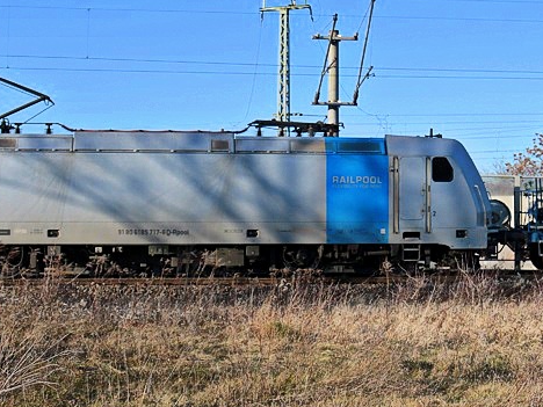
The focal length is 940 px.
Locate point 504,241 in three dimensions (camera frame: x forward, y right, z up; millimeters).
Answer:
(20826, 5226, -866)

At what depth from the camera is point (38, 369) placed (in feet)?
26.4

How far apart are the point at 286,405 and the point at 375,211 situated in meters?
11.1

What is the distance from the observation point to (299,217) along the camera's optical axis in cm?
1864

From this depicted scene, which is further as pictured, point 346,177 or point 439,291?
point 346,177

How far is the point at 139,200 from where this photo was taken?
1883 centimetres

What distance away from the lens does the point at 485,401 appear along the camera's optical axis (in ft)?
25.9

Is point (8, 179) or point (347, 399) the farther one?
point (8, 179)

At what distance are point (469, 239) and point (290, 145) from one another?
408 centimetres

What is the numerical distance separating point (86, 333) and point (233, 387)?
2477mm

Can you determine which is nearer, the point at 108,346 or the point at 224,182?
the point at 108,346

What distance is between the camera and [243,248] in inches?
748

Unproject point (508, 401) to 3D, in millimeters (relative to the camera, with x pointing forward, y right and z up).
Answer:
(7816, 1993, -1668)

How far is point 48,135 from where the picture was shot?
1913 cm

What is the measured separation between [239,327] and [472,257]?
30.4ft

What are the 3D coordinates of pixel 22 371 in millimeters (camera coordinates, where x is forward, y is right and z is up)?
(7807, -1970, -1340)

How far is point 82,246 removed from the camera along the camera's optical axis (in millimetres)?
19076

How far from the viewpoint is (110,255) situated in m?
19.3

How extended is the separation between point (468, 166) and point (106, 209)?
7258 millimetres

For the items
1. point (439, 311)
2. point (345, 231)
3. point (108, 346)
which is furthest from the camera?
point (345, 231)

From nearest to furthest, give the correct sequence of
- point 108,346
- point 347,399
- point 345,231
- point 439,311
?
point 347,399 < point 108,346 < point 439,311 < point 345,231

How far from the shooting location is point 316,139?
62.4 feet

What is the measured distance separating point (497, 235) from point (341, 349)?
10.9 metres
